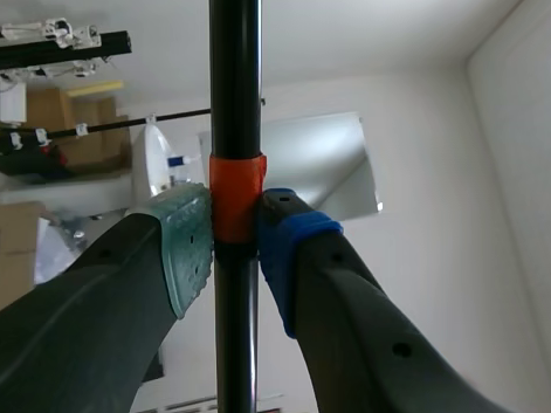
Q1. I want the one farther from the camera, the point at <115, 22> or the point at <544, 188>.
A1. point at <544, 188>

Q2. Tell me how far into the scene the point at <541, 332> sits, measured from the camera. Report lengths in metres. Number only.
A2. 2.51

Q3. Say how far the point at <541, 332> is from the point at <432, 29>. Report lengths in metres. Number only.
A3. 1.74

